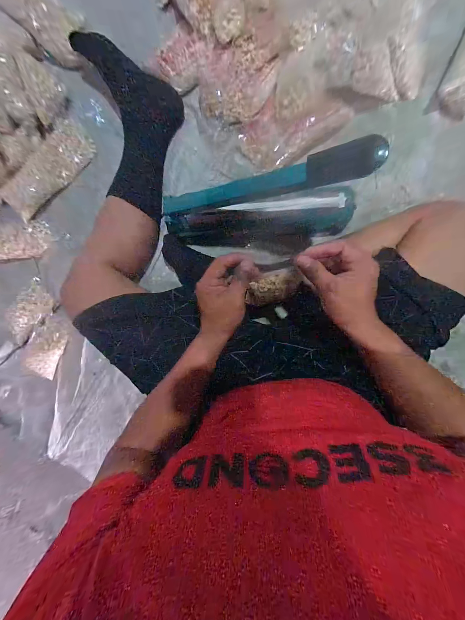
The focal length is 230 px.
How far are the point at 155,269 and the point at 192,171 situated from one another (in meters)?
0.247

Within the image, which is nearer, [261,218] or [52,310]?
[261,218]

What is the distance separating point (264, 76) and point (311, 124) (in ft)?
0.405

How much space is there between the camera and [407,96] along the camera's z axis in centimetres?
49.5

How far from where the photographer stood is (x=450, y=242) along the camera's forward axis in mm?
413

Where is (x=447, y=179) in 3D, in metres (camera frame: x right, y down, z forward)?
(0.454, -0.276, 0.499)

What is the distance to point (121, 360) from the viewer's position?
46.0cm

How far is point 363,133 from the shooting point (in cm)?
50.5

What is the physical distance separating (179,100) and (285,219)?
351 millimetres

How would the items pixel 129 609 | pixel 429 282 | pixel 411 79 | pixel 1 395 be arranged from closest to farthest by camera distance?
pixel 129 609, pixel 429 282, pixel 411 79, pixel 1 395

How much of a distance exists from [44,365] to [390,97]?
101.4 cm

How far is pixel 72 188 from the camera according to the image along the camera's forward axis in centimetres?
56.2

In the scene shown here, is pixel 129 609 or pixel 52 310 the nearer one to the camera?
pixel 129 609

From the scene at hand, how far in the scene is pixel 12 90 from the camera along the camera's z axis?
0.502 metres

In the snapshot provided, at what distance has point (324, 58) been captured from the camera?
427 millimetres

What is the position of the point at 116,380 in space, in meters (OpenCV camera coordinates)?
(-0.306, 0.187, 0.606)

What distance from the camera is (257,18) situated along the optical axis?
0.431 meters

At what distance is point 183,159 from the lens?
544mm

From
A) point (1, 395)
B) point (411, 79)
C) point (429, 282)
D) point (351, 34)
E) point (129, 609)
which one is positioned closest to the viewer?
point (129, 609)

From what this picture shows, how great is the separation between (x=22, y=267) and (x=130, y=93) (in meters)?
0.474

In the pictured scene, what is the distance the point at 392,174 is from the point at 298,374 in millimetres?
485

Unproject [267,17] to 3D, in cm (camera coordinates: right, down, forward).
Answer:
(6.4, -53.3, 43.0)
